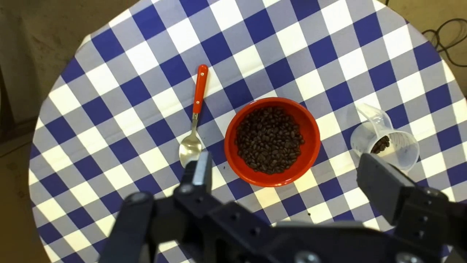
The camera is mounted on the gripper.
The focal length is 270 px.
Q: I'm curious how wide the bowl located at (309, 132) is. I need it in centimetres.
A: 16.6
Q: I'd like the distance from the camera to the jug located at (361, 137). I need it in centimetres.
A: 48.7
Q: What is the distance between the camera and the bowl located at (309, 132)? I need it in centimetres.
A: 48.2
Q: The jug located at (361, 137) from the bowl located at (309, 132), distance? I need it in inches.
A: 3.8
